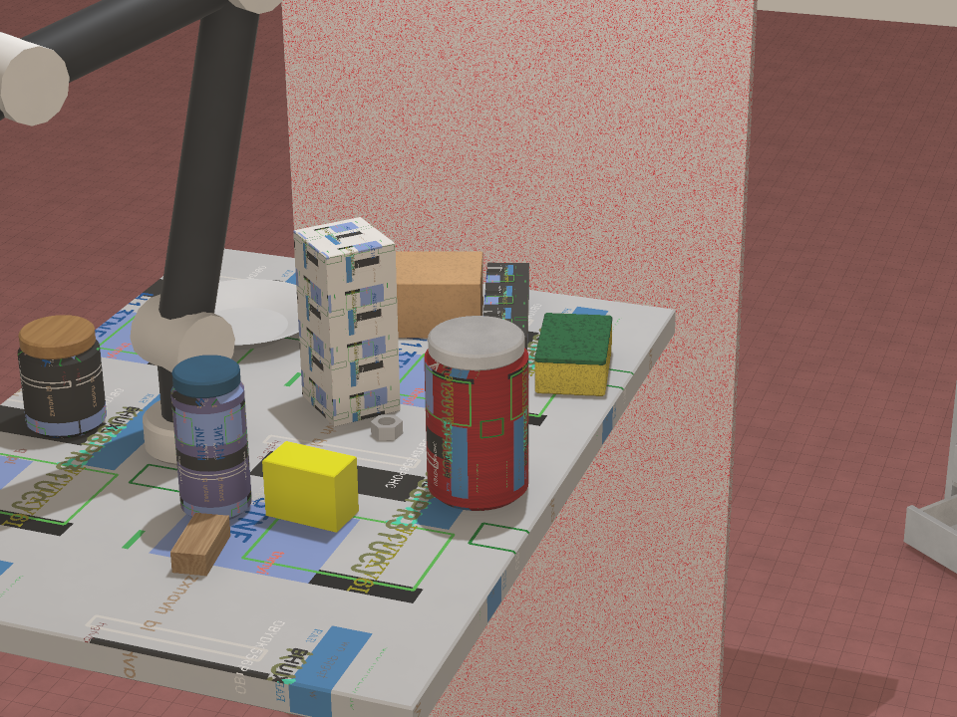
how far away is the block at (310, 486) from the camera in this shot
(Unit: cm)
167 cm.

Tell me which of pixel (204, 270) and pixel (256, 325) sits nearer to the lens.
Pixel (204, 270).

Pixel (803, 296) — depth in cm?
431 cm.

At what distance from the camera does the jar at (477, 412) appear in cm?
167 cm.

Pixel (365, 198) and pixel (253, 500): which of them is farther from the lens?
Pixel (365, 198).

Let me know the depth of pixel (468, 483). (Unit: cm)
170 cm.

